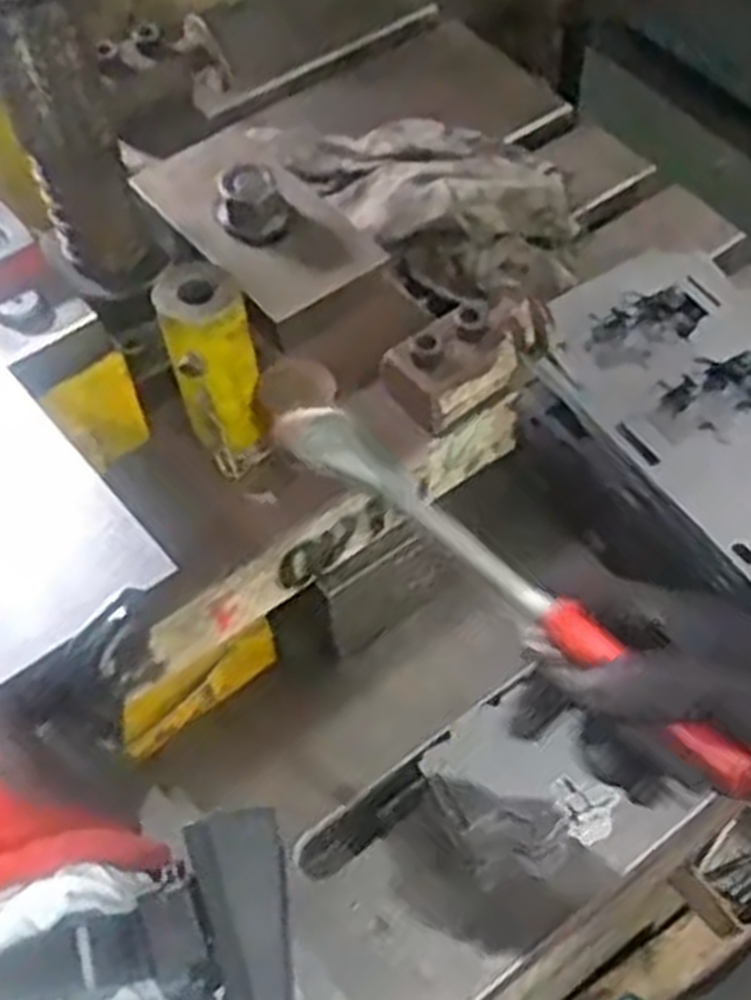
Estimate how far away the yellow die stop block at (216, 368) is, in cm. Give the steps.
Edges: (187, 261), (240, 476)
Actual size ≈ 11.0 cm
Size in pixels = √((240 − 187)² + (476 − 261)²) = 221 px
Focal length ≈ 1090 px
Distance from the camera = focal length × actual size ÷ size in pixels = 1090 × 11.0 ÷ 221 = 54.3 cm
